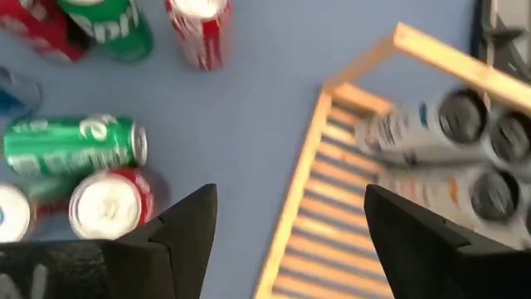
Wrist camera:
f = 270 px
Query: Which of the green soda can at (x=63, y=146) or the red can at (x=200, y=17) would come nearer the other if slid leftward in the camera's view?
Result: the red can
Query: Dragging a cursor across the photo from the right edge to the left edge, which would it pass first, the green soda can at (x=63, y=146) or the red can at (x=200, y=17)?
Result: the red can
